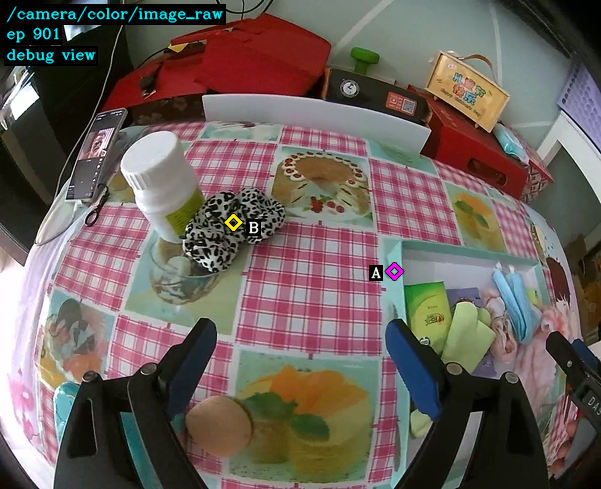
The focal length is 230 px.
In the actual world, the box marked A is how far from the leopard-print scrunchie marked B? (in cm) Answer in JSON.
{"estimate_cm": 14.7}
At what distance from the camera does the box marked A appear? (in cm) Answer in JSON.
{"estimate_cm": 19.2}
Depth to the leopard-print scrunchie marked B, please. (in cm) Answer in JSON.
{"estimate_cm": 19.1}
